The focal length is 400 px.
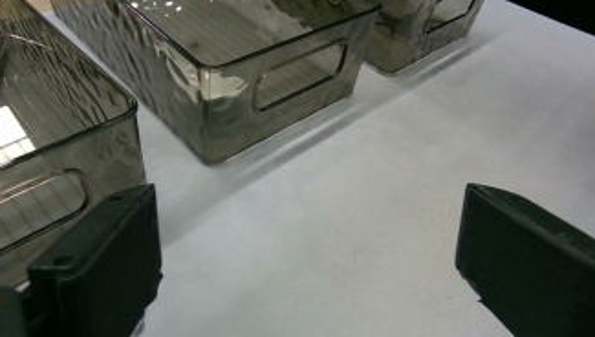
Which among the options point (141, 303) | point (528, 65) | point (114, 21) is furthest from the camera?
point (528, 65)

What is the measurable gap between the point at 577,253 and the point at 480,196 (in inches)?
0.90

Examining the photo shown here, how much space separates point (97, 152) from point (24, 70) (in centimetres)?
18.5

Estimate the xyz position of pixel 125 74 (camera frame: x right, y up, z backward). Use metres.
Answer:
(-0.130, 0.071, -0.295)

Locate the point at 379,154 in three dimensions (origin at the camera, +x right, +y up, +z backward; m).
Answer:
(0.059, 0.010, -0.292)

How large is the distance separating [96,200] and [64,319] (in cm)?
14.3

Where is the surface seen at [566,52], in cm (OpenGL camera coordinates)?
(29.7, 12.9, -45.5)

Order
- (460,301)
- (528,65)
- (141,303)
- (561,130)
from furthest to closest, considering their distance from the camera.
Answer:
(528,65)
(561,130)
(460,301)
(141,303)

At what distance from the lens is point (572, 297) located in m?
0.067

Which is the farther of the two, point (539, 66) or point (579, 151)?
point (539, 66)

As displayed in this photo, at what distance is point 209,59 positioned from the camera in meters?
0.341

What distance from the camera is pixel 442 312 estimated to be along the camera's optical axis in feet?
0.702

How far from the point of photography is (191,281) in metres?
0.204

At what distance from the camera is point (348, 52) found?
0.948 ft

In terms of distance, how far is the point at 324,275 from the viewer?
21.8 cm

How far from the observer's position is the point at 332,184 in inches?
10.45

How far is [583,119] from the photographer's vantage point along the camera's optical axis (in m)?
0.363

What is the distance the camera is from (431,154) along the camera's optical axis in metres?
0.300

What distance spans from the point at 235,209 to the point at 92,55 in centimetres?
19.9

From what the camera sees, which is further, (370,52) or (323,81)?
(370,52)

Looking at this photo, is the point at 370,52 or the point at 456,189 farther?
the point at 370,52

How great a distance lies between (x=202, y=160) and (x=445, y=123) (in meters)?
0.198

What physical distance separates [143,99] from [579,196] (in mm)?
323
